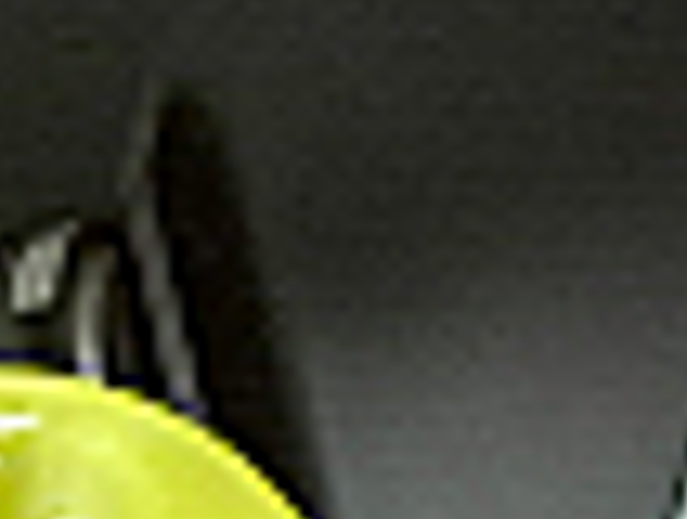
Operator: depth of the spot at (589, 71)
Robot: 16.4 inches.
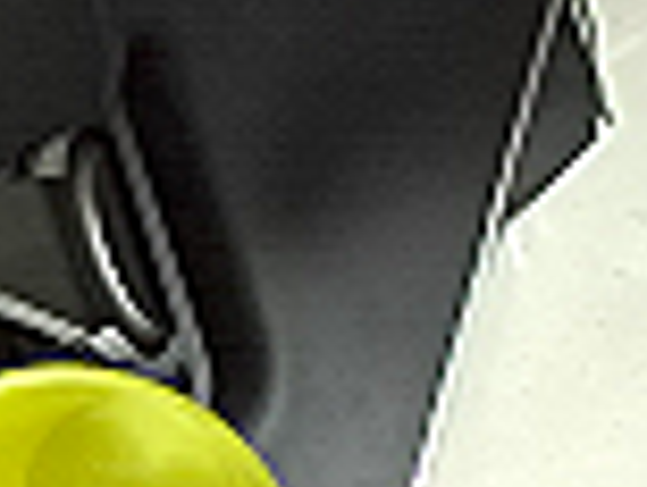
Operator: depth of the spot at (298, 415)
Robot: 16.0 inches.
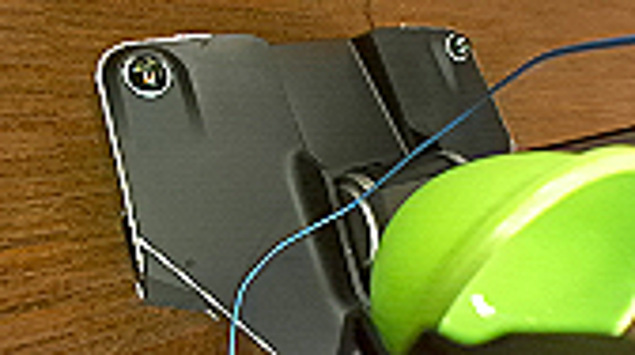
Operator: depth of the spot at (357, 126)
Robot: 22.3 inches.
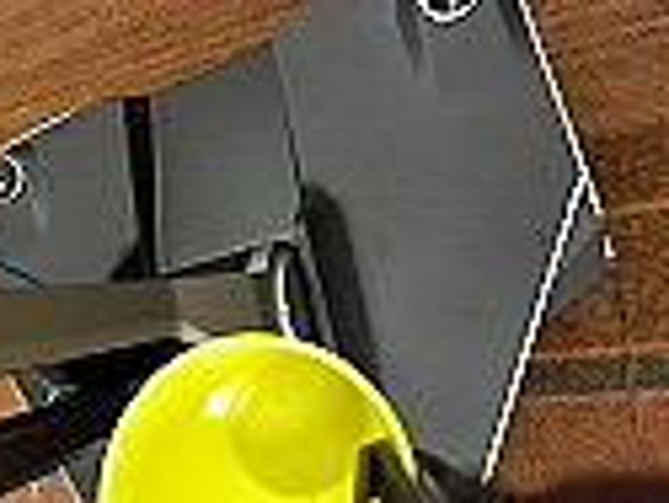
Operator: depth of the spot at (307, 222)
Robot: 15.9 inches.
